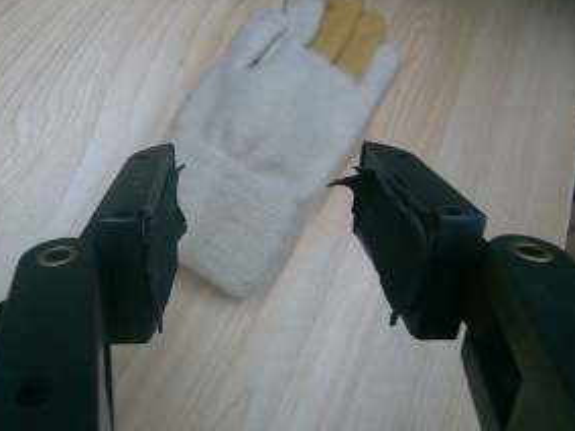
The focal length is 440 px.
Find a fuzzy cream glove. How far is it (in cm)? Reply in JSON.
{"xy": [271, 120], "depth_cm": 23.5}
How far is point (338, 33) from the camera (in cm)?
26.2
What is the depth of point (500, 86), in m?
0.281
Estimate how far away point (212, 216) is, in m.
0.210
